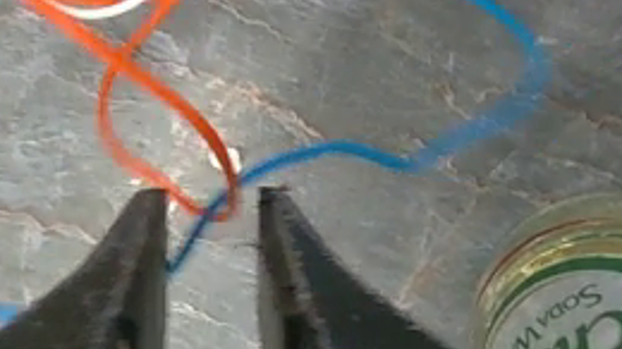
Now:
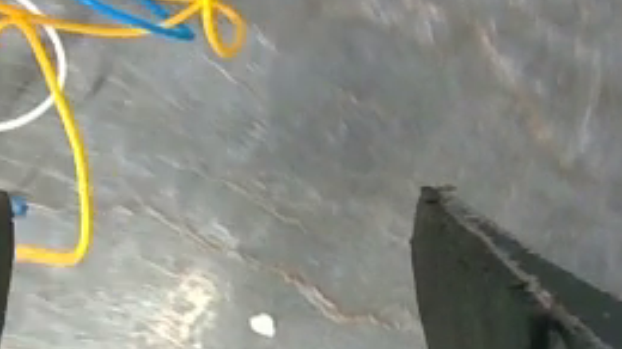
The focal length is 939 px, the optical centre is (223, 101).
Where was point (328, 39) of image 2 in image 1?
out of view
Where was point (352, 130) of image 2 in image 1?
out of view
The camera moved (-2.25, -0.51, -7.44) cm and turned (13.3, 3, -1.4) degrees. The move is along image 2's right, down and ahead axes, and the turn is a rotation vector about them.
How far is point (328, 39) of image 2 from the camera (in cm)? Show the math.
Match in image 1: out of view, so can't triangulate
Depth by eye ≈ 25.9 cm
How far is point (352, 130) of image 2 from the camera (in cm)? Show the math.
Match in image 1: out of view, so can't triangulate
Depth by eye ≈ 26.3 cm
